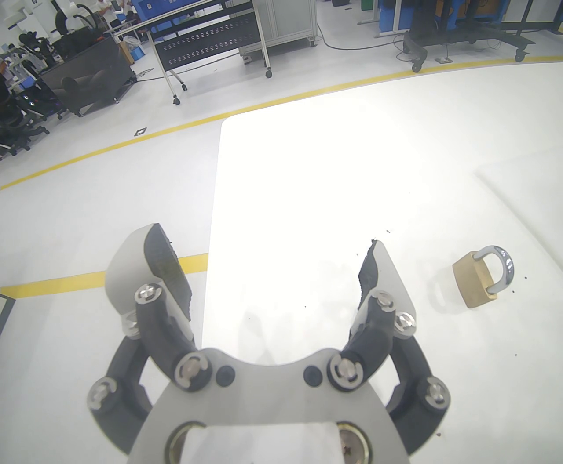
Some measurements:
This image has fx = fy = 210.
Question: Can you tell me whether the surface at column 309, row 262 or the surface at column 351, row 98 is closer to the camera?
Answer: surface at column 309, row 262

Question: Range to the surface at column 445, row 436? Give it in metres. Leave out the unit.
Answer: 0.15

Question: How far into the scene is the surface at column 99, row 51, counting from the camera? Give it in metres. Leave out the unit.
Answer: 2.65

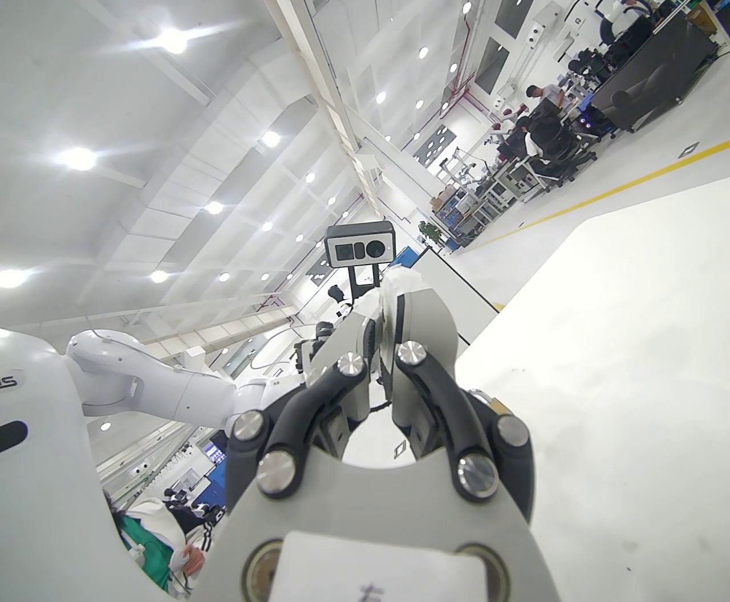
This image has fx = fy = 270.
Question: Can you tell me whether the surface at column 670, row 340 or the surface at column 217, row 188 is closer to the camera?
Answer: surface at column 670, row 340

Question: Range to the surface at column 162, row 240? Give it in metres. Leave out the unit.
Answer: 3.24

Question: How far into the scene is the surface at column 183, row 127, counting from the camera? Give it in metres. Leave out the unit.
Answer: 2.56

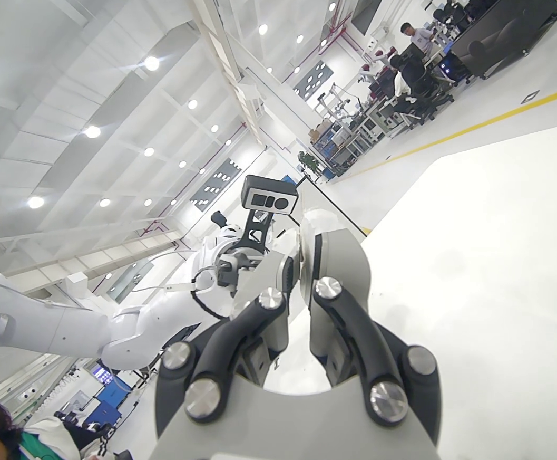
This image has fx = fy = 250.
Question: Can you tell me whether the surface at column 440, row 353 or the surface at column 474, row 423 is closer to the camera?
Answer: surface at column 474, row 423

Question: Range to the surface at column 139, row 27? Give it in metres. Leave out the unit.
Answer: 2.66

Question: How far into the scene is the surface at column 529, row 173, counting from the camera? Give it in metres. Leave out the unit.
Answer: 0.31

